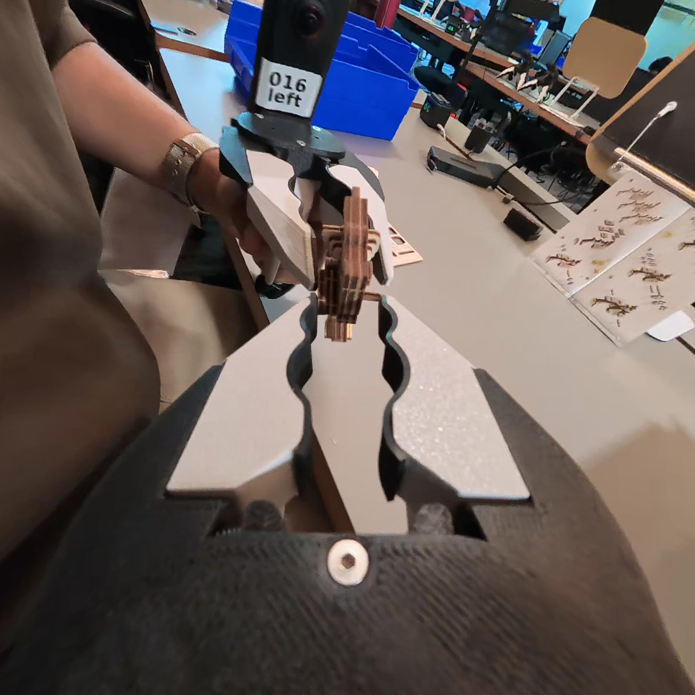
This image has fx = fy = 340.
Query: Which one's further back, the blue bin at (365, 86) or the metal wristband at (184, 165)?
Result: blue bin
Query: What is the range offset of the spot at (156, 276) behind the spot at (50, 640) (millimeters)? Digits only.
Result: 441
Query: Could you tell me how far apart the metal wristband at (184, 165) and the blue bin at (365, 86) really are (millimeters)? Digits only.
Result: 429
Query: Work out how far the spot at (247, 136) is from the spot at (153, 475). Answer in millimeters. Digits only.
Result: 202
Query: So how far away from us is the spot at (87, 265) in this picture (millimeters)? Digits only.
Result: 233
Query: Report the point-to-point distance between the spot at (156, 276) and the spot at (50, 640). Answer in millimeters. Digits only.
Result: 522
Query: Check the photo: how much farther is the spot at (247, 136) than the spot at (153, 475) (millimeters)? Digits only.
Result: 130
